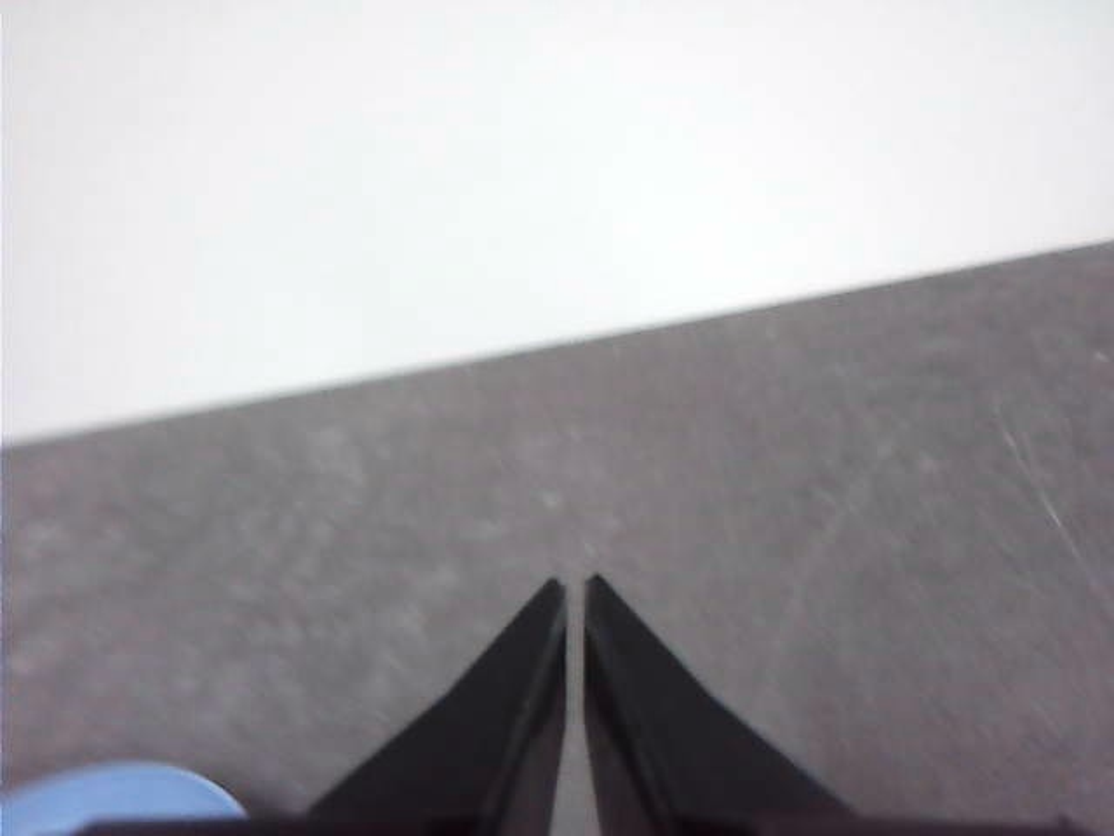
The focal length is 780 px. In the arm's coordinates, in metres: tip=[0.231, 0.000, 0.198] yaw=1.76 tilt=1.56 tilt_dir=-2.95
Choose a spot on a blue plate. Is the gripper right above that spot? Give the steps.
Blue plate: pixel (112, 798)
Going straight down, the gripper lands: below the image
Error right in the image ≈ -0.238 m
Error up in the image ≈ 0.146 m
Image right, in the arm's axes = (cos(yaw), sin(yaw)) = (cos(1.76), sin(1.76)) = (-0.188, 0.982)
Image up, in the arm's axes = (-sin(yaw), cos(yaw)) = (-0.982, -0.188)
Move = error right * image right + error up * image up = -0.238 * (-0.188, 0.982) + 0.146 * (-0.982, -0.188) = (-0.099, -0.261) m
Target = tip + move = (0.231, 0.000) + (-0.099, -0.261) = (0.132, -0.261) m
Length of the move = sqrt((-0.099)^2 + (-0.261)^2) = 0.279 m
Lined up (within 0.02 m)? 0.279 >= 0.02, so no
